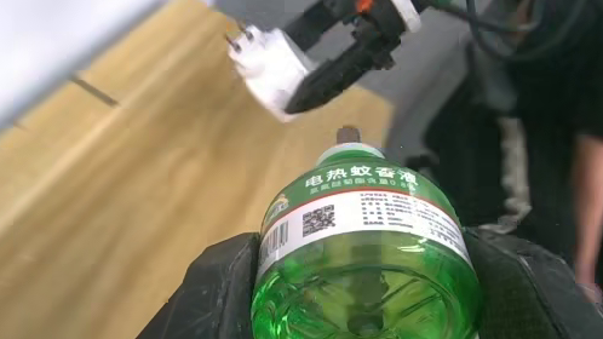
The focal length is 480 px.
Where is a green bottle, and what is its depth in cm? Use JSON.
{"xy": [367, 293], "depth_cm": 8.2}
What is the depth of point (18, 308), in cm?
27.4
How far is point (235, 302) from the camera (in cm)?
7.7
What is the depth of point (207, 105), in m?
0.456
